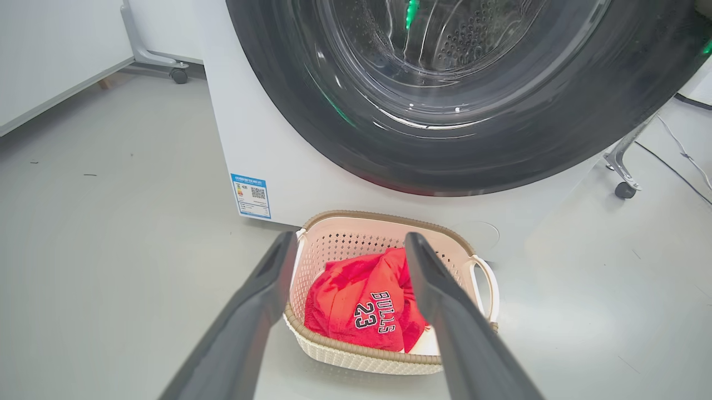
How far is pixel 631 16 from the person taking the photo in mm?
248

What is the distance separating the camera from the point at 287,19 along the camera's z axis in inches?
11.79

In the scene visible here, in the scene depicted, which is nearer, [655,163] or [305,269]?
[305,269]

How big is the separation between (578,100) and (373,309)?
1.132 ft

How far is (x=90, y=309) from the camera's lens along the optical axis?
1.244ft

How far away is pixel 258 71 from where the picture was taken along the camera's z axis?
331 millimetres

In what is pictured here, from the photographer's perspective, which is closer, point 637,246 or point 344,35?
point 344,35

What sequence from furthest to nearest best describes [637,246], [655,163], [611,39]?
1. [655,163]
2. [637,246]
3. [611,39]

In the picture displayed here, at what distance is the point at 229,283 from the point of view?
1.492 feet

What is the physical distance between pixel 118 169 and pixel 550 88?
0.801 m

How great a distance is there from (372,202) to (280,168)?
17.0cm

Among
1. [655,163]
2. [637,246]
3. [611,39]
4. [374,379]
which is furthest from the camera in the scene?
[655,163]

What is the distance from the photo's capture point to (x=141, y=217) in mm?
511

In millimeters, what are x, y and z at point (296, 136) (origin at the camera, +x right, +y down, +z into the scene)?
(-91, -115, 415)

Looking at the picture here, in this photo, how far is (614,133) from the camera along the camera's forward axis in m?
0.307

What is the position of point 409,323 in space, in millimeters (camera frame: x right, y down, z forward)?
(71, 150, 368)

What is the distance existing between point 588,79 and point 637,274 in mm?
633

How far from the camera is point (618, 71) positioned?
274mm

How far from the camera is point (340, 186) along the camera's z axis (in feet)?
1.561

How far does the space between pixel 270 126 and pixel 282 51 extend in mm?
117

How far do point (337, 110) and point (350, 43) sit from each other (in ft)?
0.269

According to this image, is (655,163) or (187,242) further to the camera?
(655,163)

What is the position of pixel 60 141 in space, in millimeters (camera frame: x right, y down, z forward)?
(-698, -167, 606)
